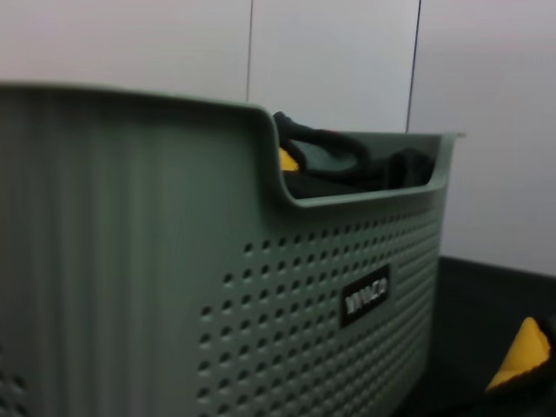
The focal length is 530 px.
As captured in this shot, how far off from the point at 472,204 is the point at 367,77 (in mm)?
264

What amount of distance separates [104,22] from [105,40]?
0.014 m

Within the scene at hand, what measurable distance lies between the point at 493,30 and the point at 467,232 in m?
0.310

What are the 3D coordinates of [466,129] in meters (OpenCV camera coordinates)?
(0.305, -0.128, 0.839)

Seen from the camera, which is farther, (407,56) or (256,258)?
(407,56)

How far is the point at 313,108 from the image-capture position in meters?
0.688

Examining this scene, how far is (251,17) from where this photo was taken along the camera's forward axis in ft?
1.889

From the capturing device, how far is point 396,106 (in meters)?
0.858

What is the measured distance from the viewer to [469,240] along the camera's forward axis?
85.4cm

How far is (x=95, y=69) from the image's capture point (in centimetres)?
44.1

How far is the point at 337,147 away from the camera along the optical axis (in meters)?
0.382

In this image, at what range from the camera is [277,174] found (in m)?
0.220

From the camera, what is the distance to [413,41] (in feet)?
2.844

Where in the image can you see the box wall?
(175, 287)

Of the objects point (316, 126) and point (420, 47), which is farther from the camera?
point (420, 47)

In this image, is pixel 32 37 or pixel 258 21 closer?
pixel 32 37

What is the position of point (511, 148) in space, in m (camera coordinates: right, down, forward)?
(0.359, -0.095, 0.803)

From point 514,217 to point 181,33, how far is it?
0.576 meters
